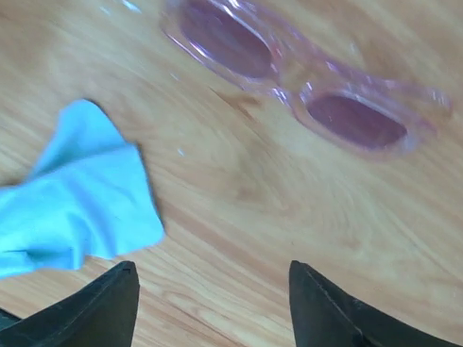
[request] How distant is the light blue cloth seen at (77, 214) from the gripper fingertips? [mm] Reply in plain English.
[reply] Straight-line range from the fingertips to the light blue cloth: 125 mm.
